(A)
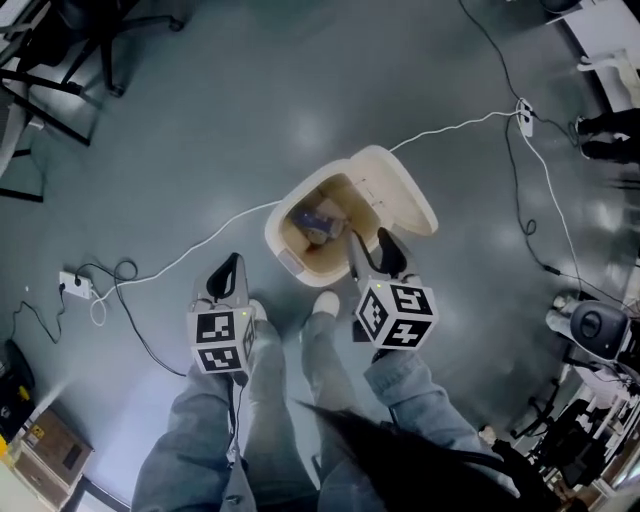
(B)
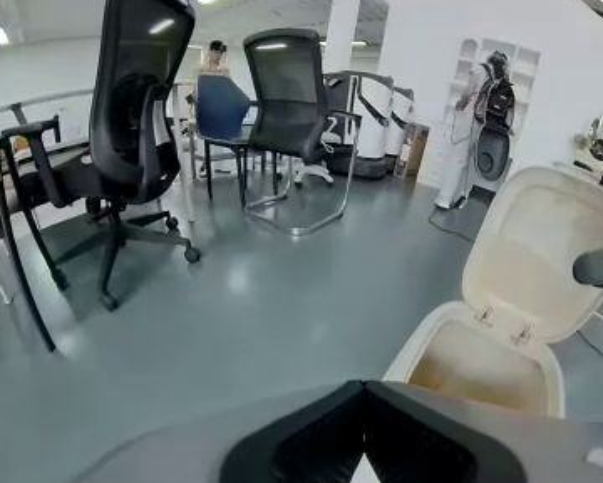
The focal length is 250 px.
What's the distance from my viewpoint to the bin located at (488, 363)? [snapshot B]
12 in

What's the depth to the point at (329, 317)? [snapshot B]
34 in

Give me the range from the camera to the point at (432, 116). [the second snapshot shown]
108 in

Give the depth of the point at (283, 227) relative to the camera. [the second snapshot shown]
56 in

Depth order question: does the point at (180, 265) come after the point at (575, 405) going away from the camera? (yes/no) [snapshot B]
yes

